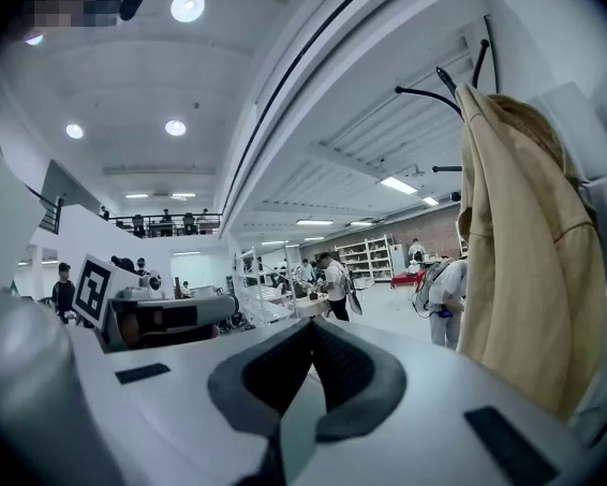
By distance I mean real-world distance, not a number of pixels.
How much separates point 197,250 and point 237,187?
3.39 meters

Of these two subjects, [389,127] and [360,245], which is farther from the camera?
[360,245]

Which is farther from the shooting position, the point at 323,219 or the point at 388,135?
the point at 323,219

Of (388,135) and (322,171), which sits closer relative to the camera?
(388,135)

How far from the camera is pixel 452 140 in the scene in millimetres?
1542

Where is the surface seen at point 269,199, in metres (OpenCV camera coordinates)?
(-0.697, -0.894, 3.224)

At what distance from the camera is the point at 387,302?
11.795 feet

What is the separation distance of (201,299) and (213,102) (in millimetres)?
4703

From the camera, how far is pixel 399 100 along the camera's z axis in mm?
1069

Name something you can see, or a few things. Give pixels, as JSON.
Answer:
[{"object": "coat", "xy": [522, 273]}]

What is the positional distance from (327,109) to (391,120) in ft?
3.00

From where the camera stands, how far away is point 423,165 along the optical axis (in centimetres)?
229.2

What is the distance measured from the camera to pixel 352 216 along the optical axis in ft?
14.37

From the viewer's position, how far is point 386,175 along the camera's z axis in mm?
2504

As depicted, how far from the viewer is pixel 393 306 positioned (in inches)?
130.86

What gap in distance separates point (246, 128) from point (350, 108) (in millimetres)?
3429

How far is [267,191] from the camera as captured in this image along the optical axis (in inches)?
112.58

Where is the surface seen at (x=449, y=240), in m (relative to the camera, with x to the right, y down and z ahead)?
(4.137, -0.027, 3.595)
